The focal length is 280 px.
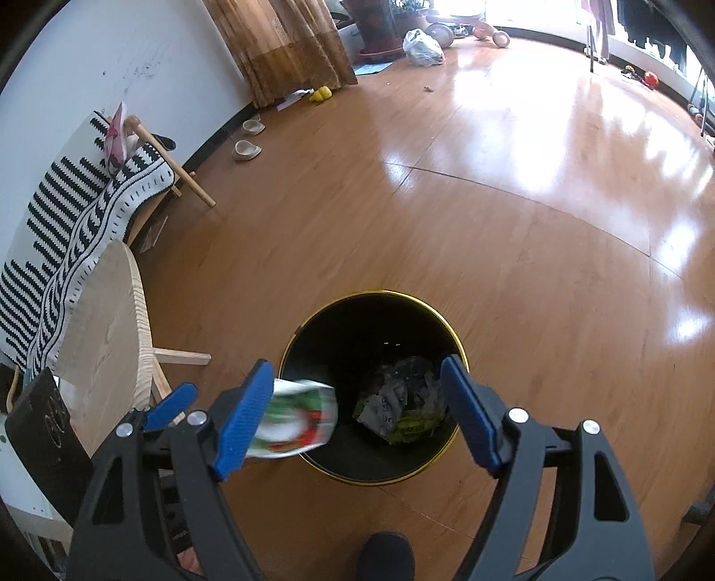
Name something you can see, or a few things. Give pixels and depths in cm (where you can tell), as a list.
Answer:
- table leg (181,358): 63.7 cm
- carton (297,418)

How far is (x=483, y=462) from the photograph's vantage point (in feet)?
0.216

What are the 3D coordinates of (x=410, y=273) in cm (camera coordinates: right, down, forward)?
(12.3, -4.7, 65.2)

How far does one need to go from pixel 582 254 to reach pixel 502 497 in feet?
2.374

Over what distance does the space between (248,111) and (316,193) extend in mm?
1471

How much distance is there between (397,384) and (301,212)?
653 millimetres

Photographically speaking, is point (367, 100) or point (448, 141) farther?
point (367, 100)

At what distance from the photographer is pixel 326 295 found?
2.301 feet

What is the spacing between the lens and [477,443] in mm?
74

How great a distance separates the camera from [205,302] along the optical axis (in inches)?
33.68

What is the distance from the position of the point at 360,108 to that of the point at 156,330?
4.540 ft

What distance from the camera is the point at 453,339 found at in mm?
300

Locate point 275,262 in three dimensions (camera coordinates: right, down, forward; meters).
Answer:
(-0.258, -0.097, 0.818)

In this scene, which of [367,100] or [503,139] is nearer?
[503,139]

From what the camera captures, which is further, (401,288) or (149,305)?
(149,305)

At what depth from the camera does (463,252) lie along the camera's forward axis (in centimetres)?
62.9

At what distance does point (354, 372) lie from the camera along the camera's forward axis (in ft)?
1.647

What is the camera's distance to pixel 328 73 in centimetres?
126.3
